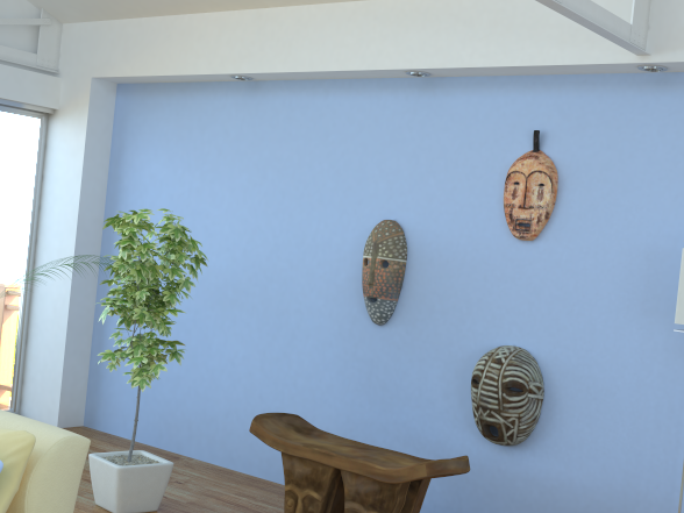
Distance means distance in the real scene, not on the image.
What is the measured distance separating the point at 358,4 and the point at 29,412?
3427 millimetres

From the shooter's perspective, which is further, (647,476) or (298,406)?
(298,406)

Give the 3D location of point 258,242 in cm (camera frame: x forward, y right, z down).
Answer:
(579, -46, -8)

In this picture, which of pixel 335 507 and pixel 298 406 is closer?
pixel 335 507

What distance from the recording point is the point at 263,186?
5794mm

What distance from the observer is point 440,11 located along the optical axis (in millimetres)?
4877

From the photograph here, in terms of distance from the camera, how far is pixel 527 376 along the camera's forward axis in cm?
460

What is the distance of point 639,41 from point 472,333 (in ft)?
5.10

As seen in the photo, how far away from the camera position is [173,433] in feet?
20.1

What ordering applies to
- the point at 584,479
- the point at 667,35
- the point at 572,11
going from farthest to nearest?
the point at 584,479
the point at 667,35
the point at 572,11

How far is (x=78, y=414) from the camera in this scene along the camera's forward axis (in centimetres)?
662

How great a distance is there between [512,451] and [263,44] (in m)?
2.52

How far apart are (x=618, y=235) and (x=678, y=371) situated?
640 millimetres

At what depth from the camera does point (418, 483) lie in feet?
14.3

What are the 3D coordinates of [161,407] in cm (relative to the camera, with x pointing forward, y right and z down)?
(621, -108, 91)

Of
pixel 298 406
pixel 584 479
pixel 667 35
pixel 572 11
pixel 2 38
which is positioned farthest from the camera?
pixel 2 38

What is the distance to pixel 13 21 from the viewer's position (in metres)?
6.41

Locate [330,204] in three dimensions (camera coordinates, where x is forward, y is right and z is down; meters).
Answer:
(5.48, -0.06, -0.28)

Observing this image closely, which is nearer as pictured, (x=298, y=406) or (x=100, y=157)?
(x=298, y=406)

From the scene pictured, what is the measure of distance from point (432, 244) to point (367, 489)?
4.33ft

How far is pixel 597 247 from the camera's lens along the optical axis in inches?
178

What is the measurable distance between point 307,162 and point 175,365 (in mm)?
1519

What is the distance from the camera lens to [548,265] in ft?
15.3
